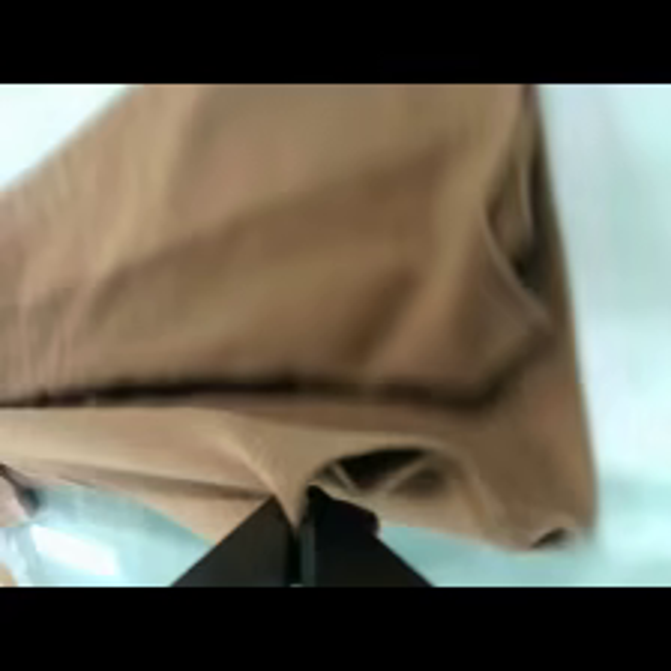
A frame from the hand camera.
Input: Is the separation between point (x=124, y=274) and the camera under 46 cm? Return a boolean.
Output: true
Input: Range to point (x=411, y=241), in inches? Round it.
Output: ~9 in
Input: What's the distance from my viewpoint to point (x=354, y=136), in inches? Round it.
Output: ~9 in
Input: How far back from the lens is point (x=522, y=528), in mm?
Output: ~228 mm
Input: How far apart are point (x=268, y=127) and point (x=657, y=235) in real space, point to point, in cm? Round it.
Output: ~15 cm
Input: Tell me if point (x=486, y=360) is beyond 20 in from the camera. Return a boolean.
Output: false
